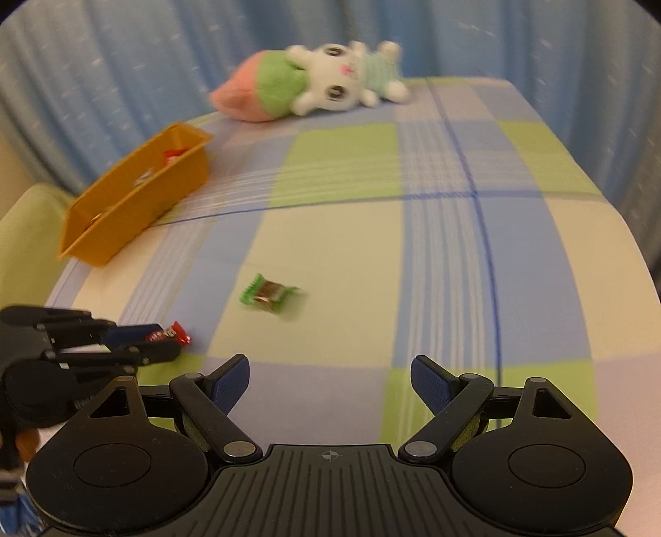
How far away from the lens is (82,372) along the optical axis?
0.418 feet

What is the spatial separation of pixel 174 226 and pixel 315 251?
0.216 m

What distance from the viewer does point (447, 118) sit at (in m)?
0.368

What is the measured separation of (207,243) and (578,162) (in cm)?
90.9

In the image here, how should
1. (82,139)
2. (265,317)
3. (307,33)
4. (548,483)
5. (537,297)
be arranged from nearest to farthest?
(548,483)
(537,297)
(265,317)
(307,33)
(82,139)

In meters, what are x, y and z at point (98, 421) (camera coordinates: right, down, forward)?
(-0.057, 0.034, 0.055)

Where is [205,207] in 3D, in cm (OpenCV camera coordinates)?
(-16.0, -10.1, 36.7)

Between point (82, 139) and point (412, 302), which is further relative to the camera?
point (82, 139)

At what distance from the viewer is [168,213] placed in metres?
0.386

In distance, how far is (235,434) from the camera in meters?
0.062

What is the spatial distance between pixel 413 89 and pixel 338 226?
0.374 metres

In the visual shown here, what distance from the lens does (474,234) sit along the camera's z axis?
24.1 cm

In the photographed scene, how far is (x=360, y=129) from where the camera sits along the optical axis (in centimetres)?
39.2

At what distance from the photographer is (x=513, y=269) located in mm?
212

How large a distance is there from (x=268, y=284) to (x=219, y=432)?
0.188m

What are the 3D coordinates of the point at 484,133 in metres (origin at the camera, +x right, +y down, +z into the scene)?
(0.200, -0.196, 0.328)

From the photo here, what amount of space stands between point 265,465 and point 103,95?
1090 mm

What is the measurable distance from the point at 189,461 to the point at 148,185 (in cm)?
38.2

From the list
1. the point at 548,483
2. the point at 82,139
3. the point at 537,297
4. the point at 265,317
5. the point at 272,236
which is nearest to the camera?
the point at 548,483

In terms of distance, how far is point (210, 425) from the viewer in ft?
0.211

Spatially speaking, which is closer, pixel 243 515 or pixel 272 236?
pixel 243 515

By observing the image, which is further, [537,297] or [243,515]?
[537,297]

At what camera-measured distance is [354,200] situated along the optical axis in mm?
301
